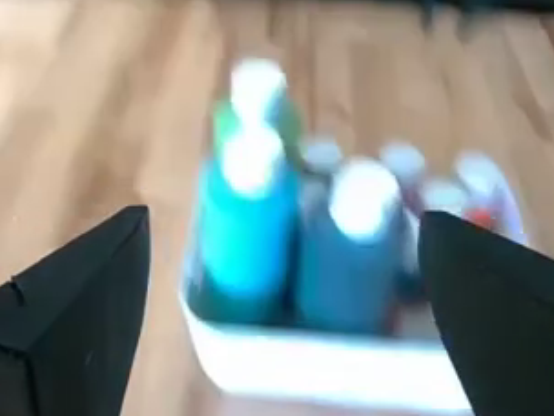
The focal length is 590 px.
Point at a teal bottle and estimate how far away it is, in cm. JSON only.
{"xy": [250, 179], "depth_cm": 27.2}
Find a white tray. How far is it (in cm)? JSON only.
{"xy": [266, 362], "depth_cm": 31.8}
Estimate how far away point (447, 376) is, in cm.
31.0
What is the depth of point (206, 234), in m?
0.30
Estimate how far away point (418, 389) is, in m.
0.33
